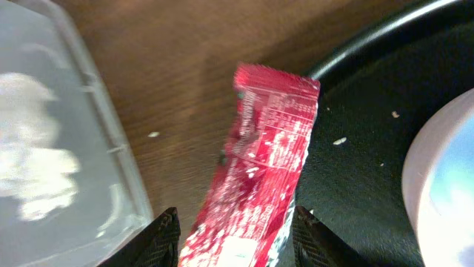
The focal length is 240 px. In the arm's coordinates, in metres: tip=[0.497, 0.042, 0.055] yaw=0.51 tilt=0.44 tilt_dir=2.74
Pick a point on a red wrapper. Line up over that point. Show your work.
Red wrapper: pixel (241, 216)
Spot straight below the gripper: (249, 197)
Error right in the picture ≈ -0.004 m
Error up in the picture ≈ -0.009 m
Picture right, in the arm's axes = (cos(yaw), sin(yaw)) = (cos(0.51), sin(0.51)) = (0.873, 0.488)
Picture up, in the arm's axes = (-sin(yaw), cos(yaw)) = (-0.488, 0.873)
Move = error right × picture right + error up × picture up = -0.004 × (0.873, 0.488) + (-0.009) × (-0.488, 0.873) = (0.001, -0.010) m
New position = tip + move = (0.497, 0.042) + (0.001, -0.010) = (0.498, 0.032) m
Length of the move = √(0.001² + (-0.010)²) = 0.010 m
Lined up before the move (within 0.02 m)? 0.010 < 0.02, so yes
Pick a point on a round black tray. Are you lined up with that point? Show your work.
Round black tray: pixel (401, 70)
Spot straight below the gripper: (249, 197)
Error right in the picture ≈ 0.071 m
Error up in the picture ≈ 0.064 m
Picture right, in the arm's axes = (cos(yaw), sin(yaw)) = (cos(0.51), sin(0.51)) = (0.873, 0.488)
Picture up, in the arm's axes = (-sin(yaw), cos(yaw)) = (-0.488, 0.873)
Move = error right × picture right + error up × picture up = 0.071 × (0.873, 0.488) + 0.064 × (-0.488, 0.873) = (0.031, 0.091) m
New position = tip + move = (0.497, 0.042) + (0.031, 0.091) = (0.528, 0.133) m
Length of the move = √(0.031² + 0.091²) = 0.096 m
Lined up (within 0.02 m)? 0.096 ≥ 0.02, so no
